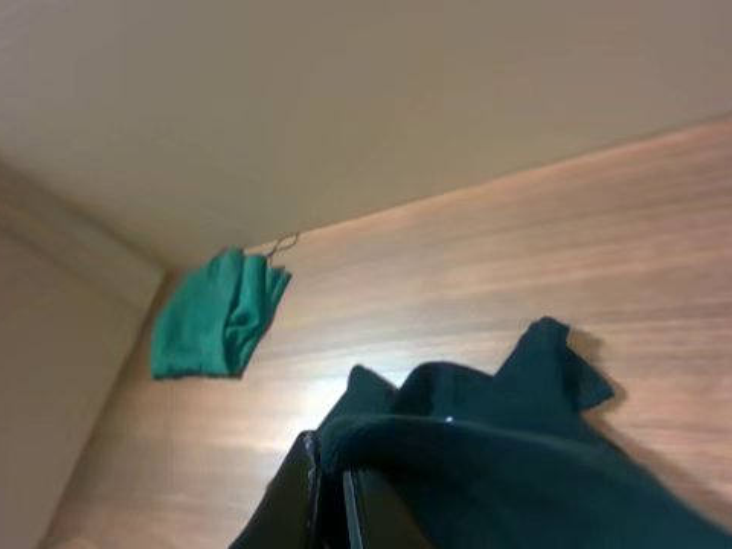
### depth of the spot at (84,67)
24.3 inches

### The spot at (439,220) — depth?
27.3 inches

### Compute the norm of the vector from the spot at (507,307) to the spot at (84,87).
24.4 inches

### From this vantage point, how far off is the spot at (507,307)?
22.0 inches

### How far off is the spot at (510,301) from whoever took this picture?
22.1 inches

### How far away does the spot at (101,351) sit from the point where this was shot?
38.9 inches

